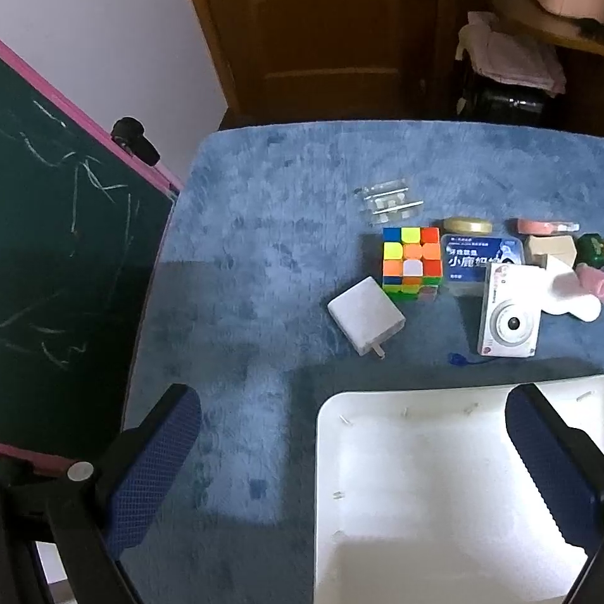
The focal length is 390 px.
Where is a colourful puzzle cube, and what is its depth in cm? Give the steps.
Position in the image: (413, 268)
Opposite edges: (412, 227), (412, 297)
Apparent size = 297 - 227 = 70 px
Physical size: about 6.5 cm
Depth = focal length * physical size / apparent size = 390 * 6.5 / 70 = 36.2 cm
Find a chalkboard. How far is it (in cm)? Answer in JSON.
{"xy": [16, 316], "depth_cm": 34.0}
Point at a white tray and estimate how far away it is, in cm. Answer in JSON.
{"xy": [444, 563], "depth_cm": 26.1}
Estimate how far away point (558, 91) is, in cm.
84.2
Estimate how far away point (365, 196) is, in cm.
43.8
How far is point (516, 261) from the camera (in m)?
0.354
